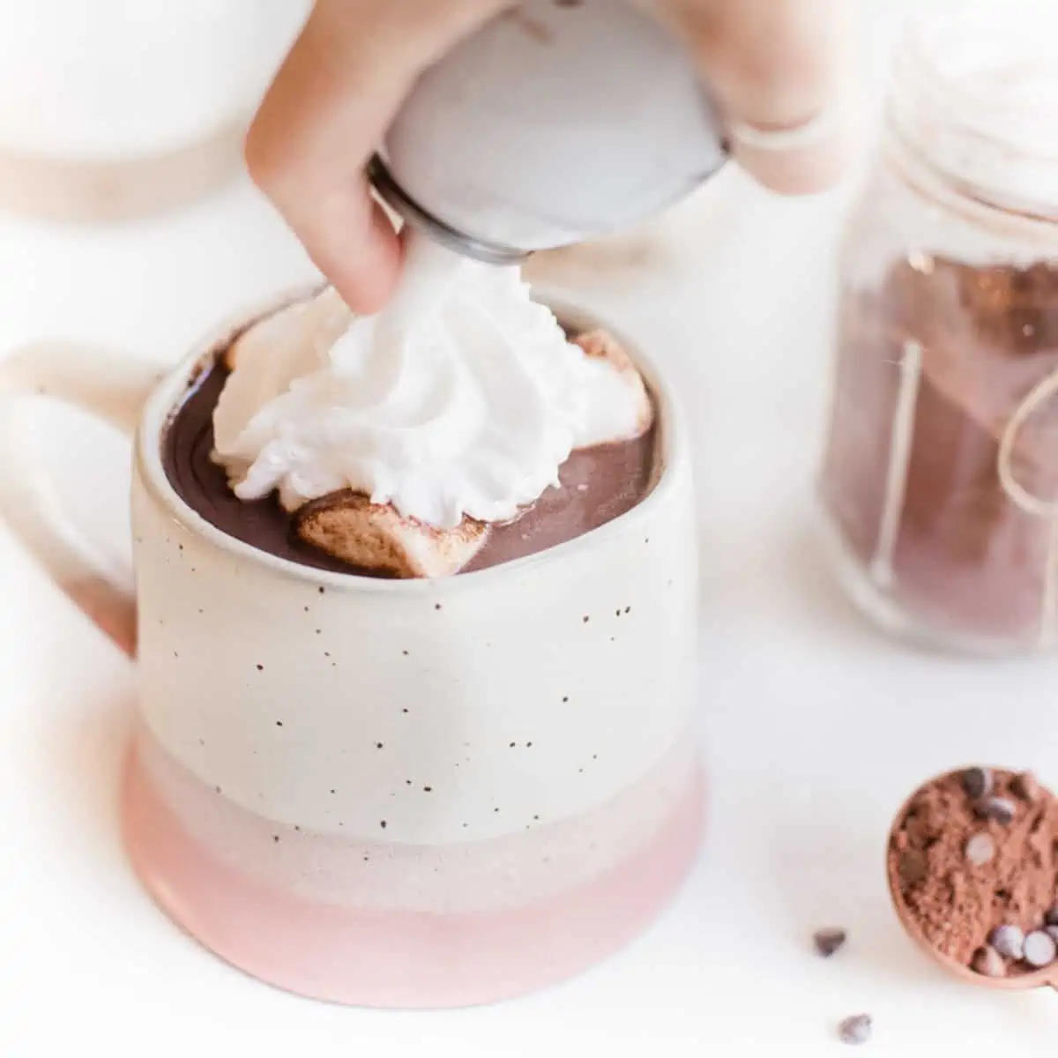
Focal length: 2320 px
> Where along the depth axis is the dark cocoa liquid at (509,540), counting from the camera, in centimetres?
37 cm
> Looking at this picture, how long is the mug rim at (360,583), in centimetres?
9 cm
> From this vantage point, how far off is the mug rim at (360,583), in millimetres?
354 mm
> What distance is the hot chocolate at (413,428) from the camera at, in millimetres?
364 mm
